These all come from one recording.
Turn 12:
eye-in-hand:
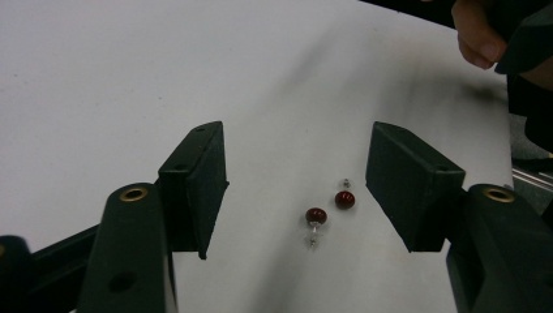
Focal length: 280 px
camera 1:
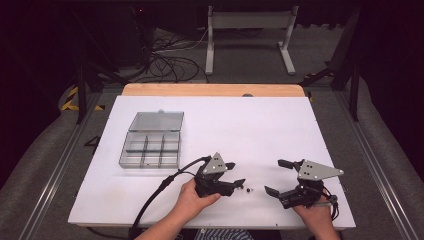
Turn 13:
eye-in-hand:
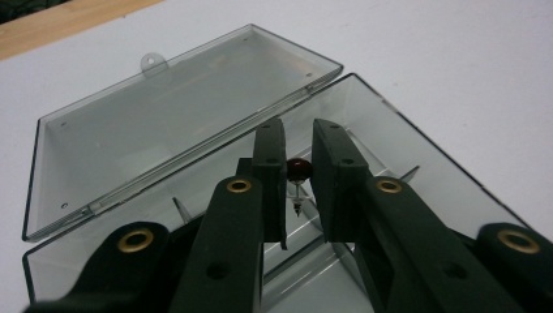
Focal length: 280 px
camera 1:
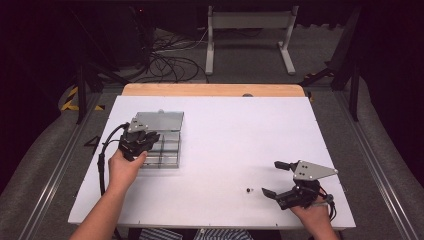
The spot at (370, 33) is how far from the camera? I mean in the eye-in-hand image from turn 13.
9.7 in

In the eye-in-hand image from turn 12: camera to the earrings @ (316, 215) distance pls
6.0 in

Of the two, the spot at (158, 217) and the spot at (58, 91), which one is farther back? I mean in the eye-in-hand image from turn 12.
the spot at (58, 91)

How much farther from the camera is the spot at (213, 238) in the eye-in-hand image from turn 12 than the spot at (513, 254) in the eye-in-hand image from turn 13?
3.5 in

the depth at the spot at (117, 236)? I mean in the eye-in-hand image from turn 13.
2.5 in

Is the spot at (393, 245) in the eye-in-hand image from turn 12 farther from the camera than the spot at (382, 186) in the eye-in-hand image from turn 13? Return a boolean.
true

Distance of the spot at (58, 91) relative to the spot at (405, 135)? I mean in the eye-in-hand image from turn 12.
9.2 in

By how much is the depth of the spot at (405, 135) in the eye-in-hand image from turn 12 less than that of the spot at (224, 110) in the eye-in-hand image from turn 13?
4.6 in

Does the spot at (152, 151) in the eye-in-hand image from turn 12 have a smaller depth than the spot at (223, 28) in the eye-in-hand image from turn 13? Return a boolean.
true

